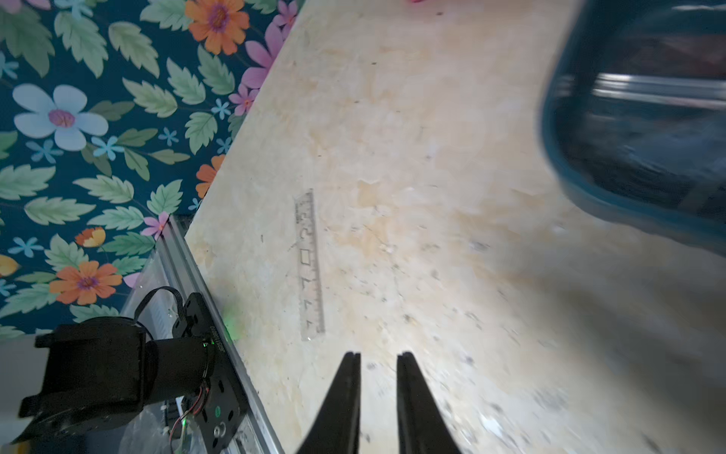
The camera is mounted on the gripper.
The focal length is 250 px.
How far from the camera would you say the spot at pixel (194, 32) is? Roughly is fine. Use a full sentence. Measured from the camera, the spot at pixel (194, 32) is 42 cm away.
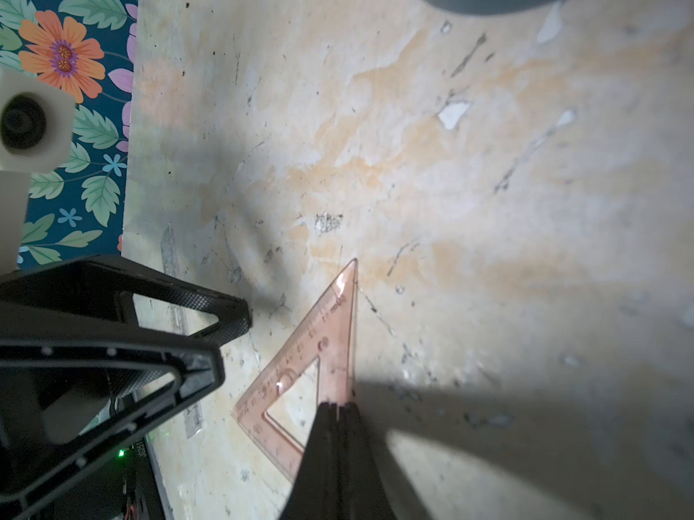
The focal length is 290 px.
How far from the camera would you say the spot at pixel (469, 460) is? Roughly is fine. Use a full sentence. Measured from the camera, the spot at pixel (469, 460) is 7 cm away.
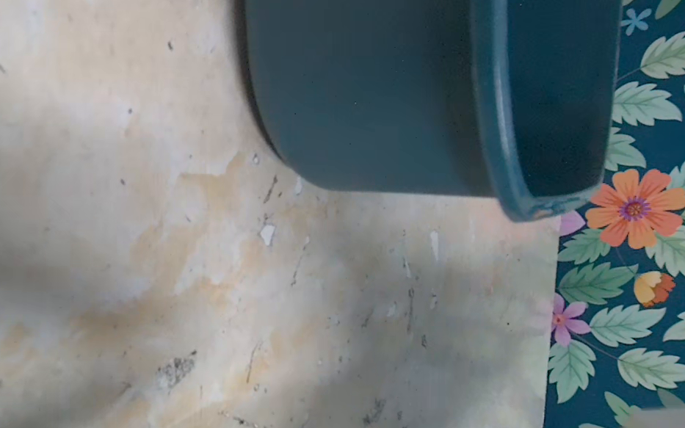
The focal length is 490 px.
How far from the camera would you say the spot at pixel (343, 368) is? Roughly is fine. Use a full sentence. Measured from the camera, the spot at pixel (343, 368) is 19 cm away.
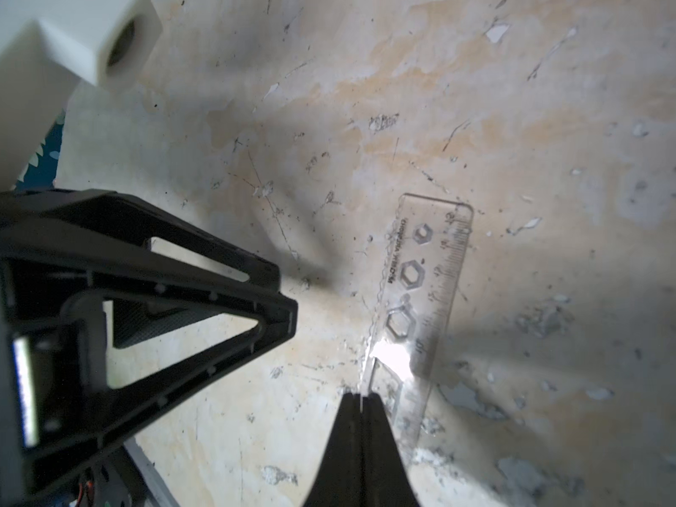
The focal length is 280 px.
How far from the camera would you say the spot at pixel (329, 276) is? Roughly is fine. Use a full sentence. Measured from the camera, the spot at pixel (329, 276) is 14 cm away.
